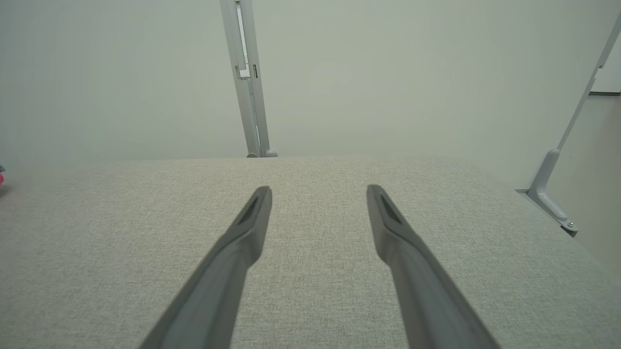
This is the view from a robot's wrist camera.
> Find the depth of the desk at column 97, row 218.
approx. 30.7 centimetres
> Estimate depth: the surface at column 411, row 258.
approx. 7.1 centimetres
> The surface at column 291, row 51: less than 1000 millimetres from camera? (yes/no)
yes
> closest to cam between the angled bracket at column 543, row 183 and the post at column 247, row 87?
the post
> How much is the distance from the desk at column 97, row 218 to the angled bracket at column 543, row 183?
approx. 124.6 centimetres
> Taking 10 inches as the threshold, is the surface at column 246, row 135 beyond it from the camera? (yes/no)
yes
